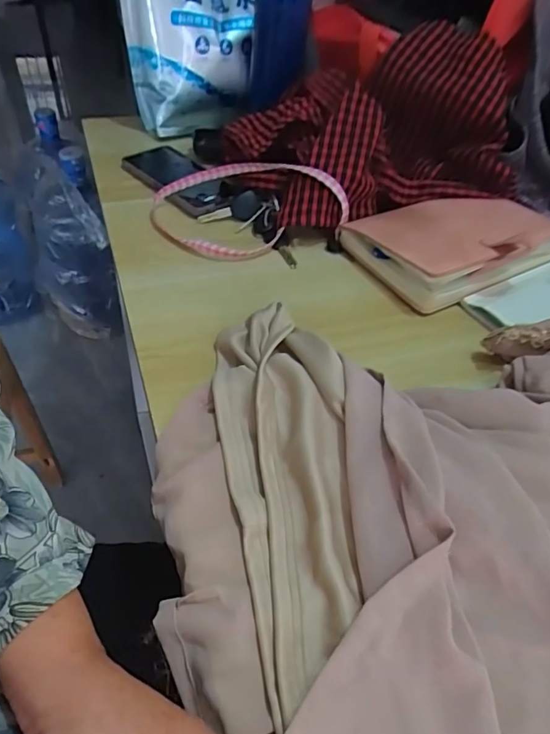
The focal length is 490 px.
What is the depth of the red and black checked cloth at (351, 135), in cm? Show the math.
Endpoints: (224, 154), (506, 102)
Real size ≈ 34.2 cm
Size in pixels = √((506 - 224)² + (154 - 102)²) = 287 px
Depth = focal length · real size / size in pixels = 490 · 34.2 / 287 = 58.4 cm
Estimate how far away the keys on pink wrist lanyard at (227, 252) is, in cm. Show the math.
Endpoints: (151, 225), (344, 190)
Real size ≈ 22.7 cm
Size in pixels = √((344 - 151)² + (225 - 190)²) = 196 px
Depth = focal length · real size / size in pixels = 490 · 22.7 / 196 = 56.8 cm
